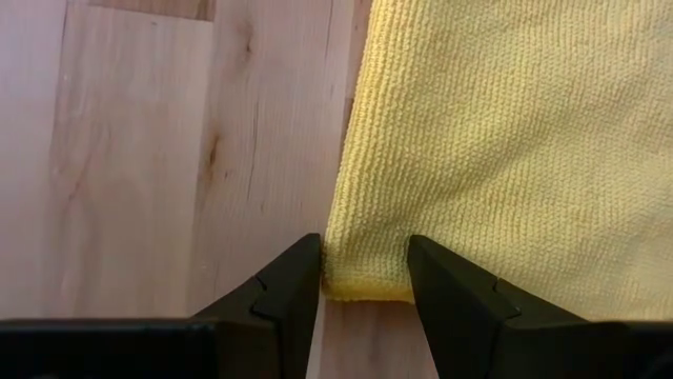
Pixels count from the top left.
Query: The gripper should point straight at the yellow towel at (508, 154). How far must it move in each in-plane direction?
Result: In the plane normal to the approach direction, the tool must move to align with the yellow towel at (508, 154) by 1.7 inches right and 1.2 inches up.
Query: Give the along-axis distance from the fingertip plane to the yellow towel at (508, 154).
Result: The forward distance from the fingertips along the tool axis to the yellow towel at (508, 154) is 0.4 inches.
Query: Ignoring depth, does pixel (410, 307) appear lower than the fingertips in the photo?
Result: Yes.
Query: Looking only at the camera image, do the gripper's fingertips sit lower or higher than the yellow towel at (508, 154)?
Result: The gripper's fingertips are lower in the camera image.
